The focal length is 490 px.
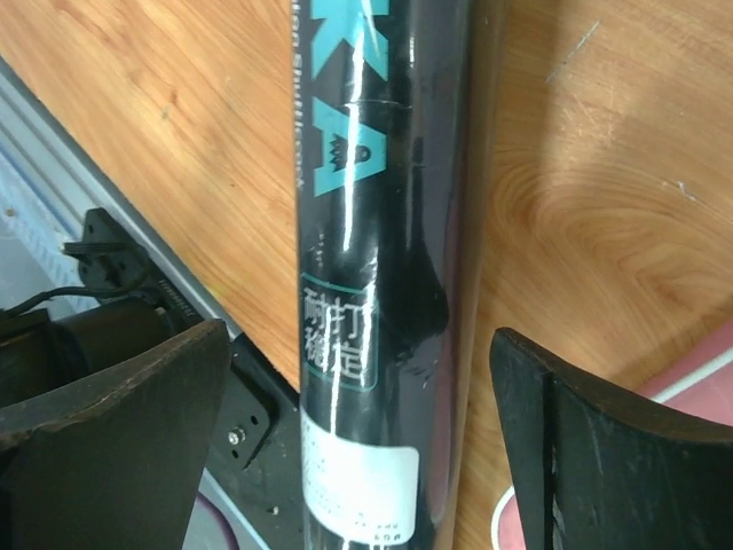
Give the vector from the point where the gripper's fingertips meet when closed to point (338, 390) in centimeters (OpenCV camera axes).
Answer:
(-0.7, 2.0, 1.1)

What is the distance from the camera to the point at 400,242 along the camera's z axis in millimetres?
139

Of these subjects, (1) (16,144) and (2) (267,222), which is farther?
(1) (16,144)

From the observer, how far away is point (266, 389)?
0.949ft

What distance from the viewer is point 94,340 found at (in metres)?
0.268

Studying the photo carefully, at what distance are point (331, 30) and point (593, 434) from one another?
111 mm

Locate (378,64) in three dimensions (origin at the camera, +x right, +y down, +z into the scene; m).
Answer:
(0.003, -0.053, 0.124)

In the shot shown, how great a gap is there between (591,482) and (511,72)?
0.136 metres

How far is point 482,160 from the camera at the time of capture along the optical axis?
0.150 metres

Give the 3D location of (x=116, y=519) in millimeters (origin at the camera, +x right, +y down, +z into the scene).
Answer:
(-45, 44, 88)

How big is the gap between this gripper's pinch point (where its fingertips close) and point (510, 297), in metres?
0.070

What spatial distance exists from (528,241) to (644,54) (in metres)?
0.068

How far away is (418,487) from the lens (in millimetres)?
171

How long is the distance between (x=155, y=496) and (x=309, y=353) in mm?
70

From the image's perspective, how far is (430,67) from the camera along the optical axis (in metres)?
0.124

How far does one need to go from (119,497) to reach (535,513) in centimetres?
8.3

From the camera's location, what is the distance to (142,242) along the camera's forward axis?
32.5 centimetres

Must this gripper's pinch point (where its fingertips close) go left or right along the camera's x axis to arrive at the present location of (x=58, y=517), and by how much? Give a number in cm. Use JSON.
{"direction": "left", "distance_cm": 4.3}

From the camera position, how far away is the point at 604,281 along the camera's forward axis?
166 mm

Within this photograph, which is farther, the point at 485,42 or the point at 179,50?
the point at 179,50

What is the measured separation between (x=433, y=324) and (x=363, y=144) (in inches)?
2.29

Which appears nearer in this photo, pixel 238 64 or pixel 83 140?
pixel 238 64

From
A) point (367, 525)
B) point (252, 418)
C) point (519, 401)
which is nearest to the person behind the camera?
point (519, 401)

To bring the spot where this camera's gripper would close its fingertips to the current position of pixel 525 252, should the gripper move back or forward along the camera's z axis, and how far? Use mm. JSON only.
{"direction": "forward", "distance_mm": 30}

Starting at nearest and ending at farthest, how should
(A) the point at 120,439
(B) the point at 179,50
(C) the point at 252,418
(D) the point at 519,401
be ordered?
(A) the point at 120,439, (D) the point at 519,401, (B) the point at 179,50, (C) the point at 252,418

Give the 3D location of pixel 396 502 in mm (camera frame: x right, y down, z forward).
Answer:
(11, 79, 171)

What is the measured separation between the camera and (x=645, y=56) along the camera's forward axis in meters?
0.142
